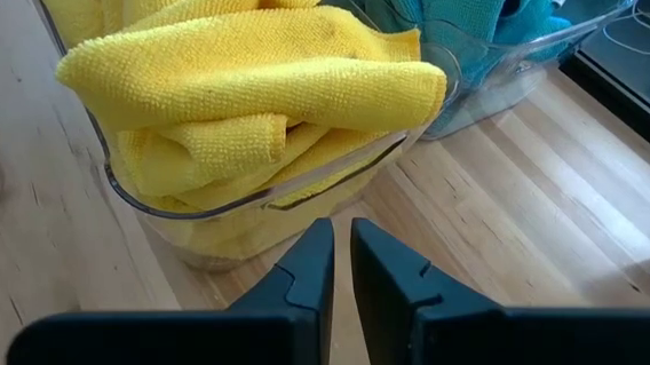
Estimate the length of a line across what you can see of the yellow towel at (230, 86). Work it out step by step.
Real span: about 13.8 cm
Endpoints: (70, 86), (444, 86)
Span in the image = 444 - 70 = 374 px
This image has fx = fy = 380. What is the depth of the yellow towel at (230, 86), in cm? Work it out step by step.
Depth = focal length * real span / span in the image = 380 * 13.8 / 374 = 14.0 cm
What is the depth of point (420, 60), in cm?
20.3
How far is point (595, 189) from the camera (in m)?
0.308
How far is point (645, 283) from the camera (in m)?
0.269
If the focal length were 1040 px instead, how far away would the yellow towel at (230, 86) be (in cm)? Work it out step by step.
Depth = focal length * real span / span in the image = 1040 * 13.8 / 374 = 38.4 cm
